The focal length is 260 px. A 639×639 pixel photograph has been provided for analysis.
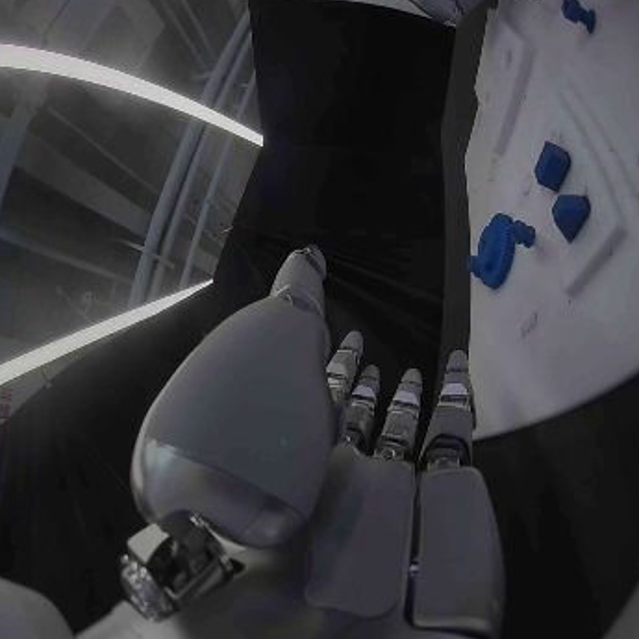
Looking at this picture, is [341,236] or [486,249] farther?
[341,236]

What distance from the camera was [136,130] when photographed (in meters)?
1.553

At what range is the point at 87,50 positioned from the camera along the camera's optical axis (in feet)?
2.723

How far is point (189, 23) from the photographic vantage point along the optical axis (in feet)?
5.000

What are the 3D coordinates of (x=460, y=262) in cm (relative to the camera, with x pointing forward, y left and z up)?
(27.6, -17.1, 5.1)

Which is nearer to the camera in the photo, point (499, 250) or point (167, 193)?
point (499, 250)

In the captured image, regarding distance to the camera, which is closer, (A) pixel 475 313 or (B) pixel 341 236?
(A) pixel 475 313

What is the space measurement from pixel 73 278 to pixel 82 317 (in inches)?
11.98

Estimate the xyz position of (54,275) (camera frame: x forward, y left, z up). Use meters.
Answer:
(1.278, 2.124, 0.229)

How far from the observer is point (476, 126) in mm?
235

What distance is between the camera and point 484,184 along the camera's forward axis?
20.9 cm

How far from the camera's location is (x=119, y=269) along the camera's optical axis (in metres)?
1.754

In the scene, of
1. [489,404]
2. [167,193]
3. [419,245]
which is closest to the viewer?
[489,404]

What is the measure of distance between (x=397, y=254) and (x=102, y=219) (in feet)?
7.326

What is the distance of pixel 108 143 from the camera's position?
4.477 ft

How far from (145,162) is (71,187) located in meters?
0.751

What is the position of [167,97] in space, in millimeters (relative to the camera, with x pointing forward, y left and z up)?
(1173, 971, 1170)

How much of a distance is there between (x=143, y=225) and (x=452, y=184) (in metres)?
2.346

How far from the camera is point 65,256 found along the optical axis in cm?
129.9

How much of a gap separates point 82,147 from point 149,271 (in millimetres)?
1034

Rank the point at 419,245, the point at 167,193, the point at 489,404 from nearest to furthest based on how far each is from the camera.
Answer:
1. the point at 489,404
2. the point at 419,245
3. the point at 167,193

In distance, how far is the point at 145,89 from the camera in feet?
3.275

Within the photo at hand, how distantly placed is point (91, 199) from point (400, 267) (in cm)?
220.5
